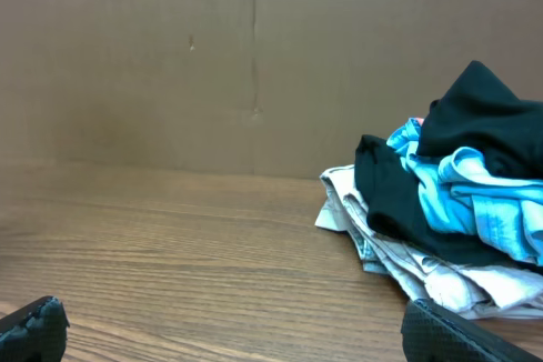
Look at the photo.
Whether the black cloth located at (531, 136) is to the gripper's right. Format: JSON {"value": true}
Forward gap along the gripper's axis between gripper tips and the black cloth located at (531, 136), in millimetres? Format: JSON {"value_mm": 214}
